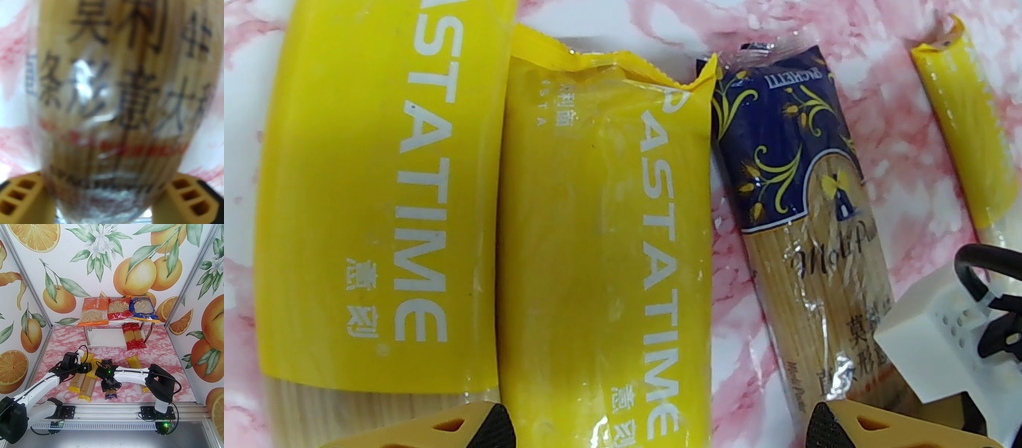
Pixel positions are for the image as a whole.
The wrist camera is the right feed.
What's the horizontal offset of the yellow pack at column 606, row 283 from the tool tip in this view in inches?

Left 0.3 in

What is the remaining forward travel for the fingers to reach the yellow pack at column 606, row 283?
1: 2.5 in 2: 4.6 in

1

